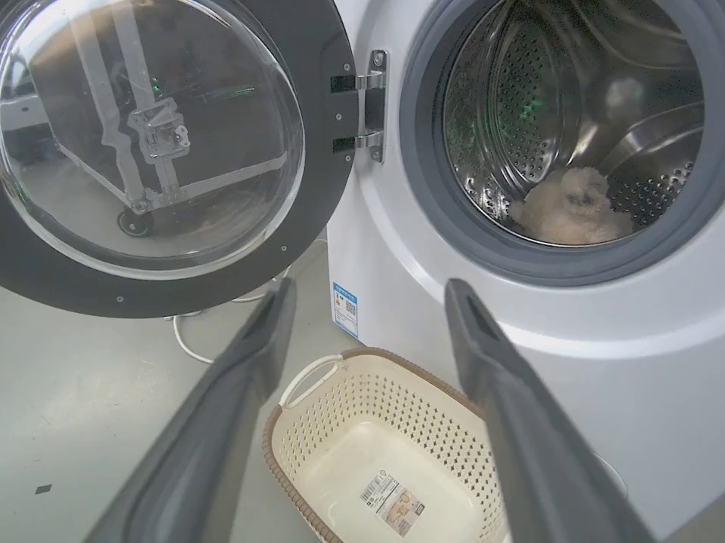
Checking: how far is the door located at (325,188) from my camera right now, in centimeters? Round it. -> That's 50 centimeters.
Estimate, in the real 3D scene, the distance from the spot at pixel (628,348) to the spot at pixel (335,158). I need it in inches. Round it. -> I'd say 16 inches.
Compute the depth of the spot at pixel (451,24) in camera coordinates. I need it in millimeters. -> That's 385 millimeters.
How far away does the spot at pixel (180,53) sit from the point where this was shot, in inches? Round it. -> Maybe 12 inches.
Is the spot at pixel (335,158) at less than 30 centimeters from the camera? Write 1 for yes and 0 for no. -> 0
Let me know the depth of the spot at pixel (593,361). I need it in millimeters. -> Roughly 403 millimeters from the viewpoint.
